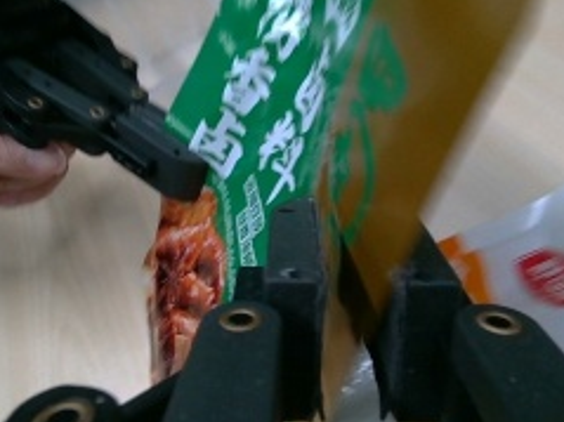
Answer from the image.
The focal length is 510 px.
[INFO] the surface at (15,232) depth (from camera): 0.341 meters.
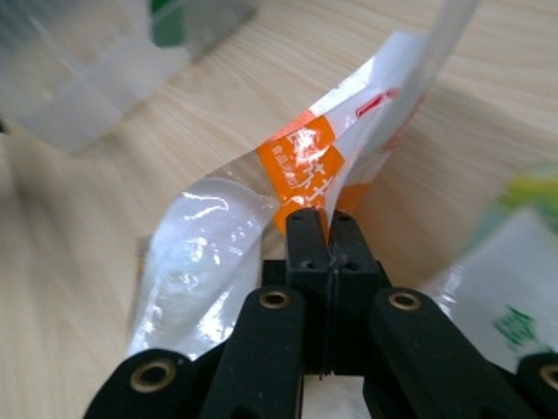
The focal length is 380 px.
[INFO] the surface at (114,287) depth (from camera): 0.226 meters.
